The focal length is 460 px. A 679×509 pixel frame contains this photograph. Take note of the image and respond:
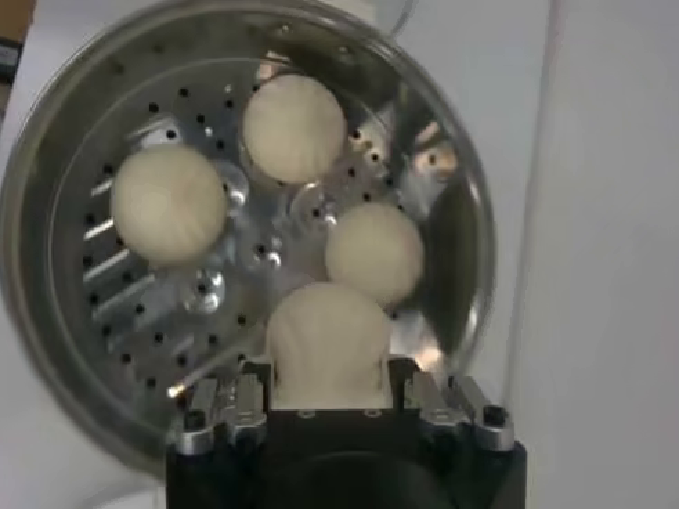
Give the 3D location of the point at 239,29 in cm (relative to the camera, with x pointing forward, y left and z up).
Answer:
(29.1, 6.4, 14.4)

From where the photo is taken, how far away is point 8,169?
22.1 cm

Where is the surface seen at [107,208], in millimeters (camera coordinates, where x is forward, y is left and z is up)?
(298, 157, 31)

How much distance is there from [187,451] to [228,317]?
0.595 ft

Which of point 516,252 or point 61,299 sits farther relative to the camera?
point 516,252

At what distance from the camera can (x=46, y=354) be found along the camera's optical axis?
8.64 inches

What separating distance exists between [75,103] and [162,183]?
0.06 meters

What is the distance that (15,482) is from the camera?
383mm

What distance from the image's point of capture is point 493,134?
569 mm

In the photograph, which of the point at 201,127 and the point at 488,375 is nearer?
the point at 201,127

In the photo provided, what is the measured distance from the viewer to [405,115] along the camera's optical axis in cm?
32.4

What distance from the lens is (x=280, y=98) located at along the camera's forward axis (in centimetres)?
30.0

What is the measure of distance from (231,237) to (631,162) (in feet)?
1.83

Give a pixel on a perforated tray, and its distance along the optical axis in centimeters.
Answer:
(140, 318), 29.9 centimeters

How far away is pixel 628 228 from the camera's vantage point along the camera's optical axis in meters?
0.61

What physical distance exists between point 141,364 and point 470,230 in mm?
238

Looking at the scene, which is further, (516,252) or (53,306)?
(516,252)

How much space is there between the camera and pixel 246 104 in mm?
330
